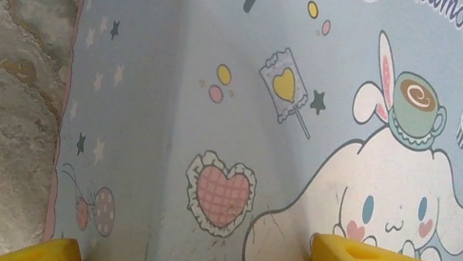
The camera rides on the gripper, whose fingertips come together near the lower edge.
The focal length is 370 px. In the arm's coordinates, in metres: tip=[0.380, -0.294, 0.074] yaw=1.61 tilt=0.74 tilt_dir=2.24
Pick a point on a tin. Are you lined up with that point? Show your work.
Tin: at (163, 79)
Spot straight below the gripper: (192, 258)
Gap right in the picture ~ -0.014 m
Gap up in the picture ~ 0.043 m
Picture right, in the arm's axes = (cos(yaw), sin(yaw)) = (cos(1.61), sin(1.61)) = (-0.039, 0.999)
Picture up, in the arm's axes = (-sin(yaw), cos(yaw)) = (-0.999, -0.039)
Move = gap right * picture right + gap up * picture up = -0.014 * (-0.039, 0.999) + 0.043 * (-0.999, -0.039) = (-0.042, -0.016) m
Target = tip + move = (0.380, -0.294) + (-0.042, -0.016) = (0.338, -0.310) m
Length of the move = sqrt((-0.042)**2 + (-0.016)**2) = 0.045 m
Lined up (within 0.02 m)? 0.045 >= 0.02, so no
